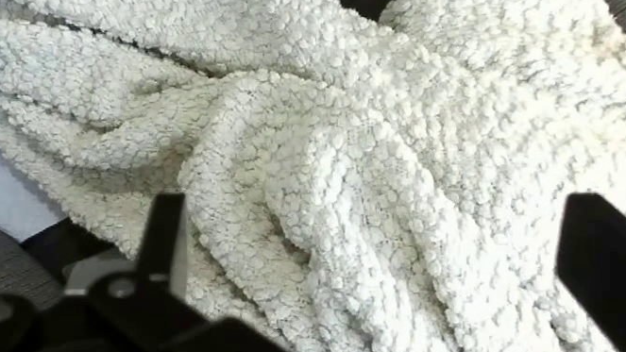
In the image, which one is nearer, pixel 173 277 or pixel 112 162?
pixel 173 277

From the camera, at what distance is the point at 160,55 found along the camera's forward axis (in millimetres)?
622

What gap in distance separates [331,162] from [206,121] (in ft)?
0.448

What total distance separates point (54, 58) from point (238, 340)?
1.903 ft

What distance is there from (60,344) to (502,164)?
0.424 meters

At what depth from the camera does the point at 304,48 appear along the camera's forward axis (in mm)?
553

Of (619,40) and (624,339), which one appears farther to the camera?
(619,40)

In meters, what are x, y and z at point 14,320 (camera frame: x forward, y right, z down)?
(0.103, -0.045, 0.022)

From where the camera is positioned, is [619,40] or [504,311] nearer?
[504,311]

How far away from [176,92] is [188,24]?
2.59 inches

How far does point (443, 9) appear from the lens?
57.1 cm

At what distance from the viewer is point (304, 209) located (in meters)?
0.454

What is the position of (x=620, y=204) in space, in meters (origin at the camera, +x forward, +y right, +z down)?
(0.506, 0.211, 0.019)

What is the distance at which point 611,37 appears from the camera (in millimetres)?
578

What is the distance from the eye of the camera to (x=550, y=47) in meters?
0.555

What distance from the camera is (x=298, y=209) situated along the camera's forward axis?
1.504ft

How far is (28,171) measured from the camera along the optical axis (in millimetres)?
658

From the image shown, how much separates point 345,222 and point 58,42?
0.336 meters

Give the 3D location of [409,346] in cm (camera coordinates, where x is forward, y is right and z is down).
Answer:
(43.3, 5.7, 10.3)

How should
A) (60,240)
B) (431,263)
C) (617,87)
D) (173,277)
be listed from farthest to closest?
1. (60,240)
2. (617,87)
3. (431,263)
4. (173,277)

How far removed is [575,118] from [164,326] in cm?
50.8

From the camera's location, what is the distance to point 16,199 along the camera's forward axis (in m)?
0.689

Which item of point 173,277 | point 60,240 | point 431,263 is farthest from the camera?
point 60,240
